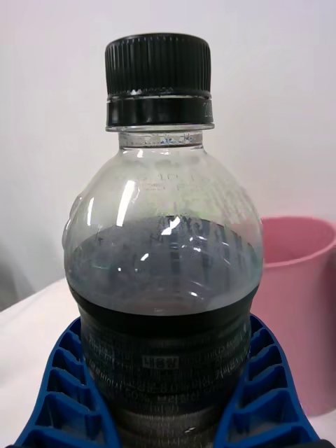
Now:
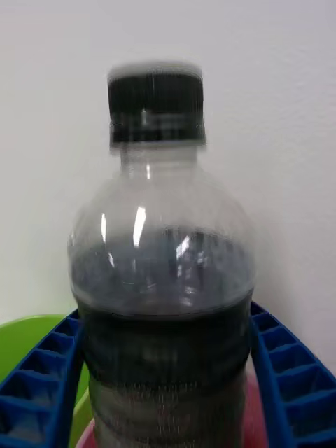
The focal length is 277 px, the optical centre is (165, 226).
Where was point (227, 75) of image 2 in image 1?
[260, 65]
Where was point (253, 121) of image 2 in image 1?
[275, 82]
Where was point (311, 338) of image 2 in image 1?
[325, 188]
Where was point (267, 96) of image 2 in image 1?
[279, 70]
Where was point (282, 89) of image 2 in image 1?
[285, 65]
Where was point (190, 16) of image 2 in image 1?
[241, 45]
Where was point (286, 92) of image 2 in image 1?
[287, 65]
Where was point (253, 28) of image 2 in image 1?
[268, 43]
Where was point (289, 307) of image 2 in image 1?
[310, 173]
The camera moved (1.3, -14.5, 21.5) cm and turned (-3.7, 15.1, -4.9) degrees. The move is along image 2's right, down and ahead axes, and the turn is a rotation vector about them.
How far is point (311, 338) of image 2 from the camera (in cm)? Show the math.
In image 1: (325, 188)
Lens distortion: small
Without the rotation = (325, 188) rotated by (3.7, -15.1, 4.9) degrees = (243, 184)
Shift in y = 184 - 338 = -154 px
Pixels from centre = 184 - 226 = -42 px
Depth = (focal length * move down - pixels from centre * move ahead) / shift = (277 * (-14.5) - (-42) * 21.5) / (-154) = (-4016.5 - (-903)) / (-154) = -3113.5 / (-154) = 20.2 cm
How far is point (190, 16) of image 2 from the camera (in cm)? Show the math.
In image 1: (241, 45)
Lens distortion: too large to triangulate
Estimated depth ~ 16.1 cm
